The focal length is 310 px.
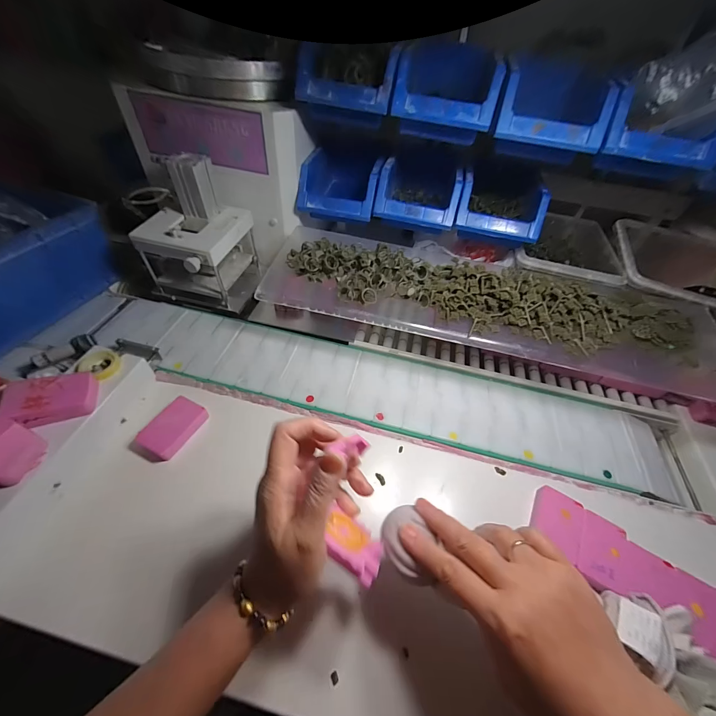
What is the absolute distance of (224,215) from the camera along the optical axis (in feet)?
1.61

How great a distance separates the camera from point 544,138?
38.0 centimetres

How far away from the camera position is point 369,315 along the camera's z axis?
1.330 ft

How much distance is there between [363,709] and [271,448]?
22.8cm

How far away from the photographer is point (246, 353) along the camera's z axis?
0.46 metres

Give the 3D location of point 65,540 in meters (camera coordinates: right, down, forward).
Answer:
(-0.293, 0.183, 0.315)

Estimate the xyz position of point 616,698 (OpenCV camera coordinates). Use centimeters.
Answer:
(14.1, 18.5, 17.1)

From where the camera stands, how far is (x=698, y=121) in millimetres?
343

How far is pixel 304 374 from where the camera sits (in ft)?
1.45

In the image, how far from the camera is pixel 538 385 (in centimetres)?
47.0

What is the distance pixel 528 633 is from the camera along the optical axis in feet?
0.62

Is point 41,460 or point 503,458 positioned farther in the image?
point 503,458

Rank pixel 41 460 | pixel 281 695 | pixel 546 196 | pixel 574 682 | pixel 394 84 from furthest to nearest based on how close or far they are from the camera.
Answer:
pixel 546 196, pixel 394 84, pixel 41 460, pixel 281 695, pixel 574 682

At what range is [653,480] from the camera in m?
0.40

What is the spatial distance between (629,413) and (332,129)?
0.68m

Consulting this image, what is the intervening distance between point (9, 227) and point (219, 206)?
26.4 cm

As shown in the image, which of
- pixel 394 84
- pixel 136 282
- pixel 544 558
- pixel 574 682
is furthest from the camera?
pixel 136 282

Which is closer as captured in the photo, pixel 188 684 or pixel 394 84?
pixel 188 684

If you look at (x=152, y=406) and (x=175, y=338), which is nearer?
(x=152, y=406)

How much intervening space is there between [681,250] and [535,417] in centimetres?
43.2

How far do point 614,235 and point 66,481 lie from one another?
32.81 inches

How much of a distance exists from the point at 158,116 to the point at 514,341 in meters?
0.58

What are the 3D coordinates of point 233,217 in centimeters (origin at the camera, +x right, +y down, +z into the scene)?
(-19.7, -22.2, 49.6)
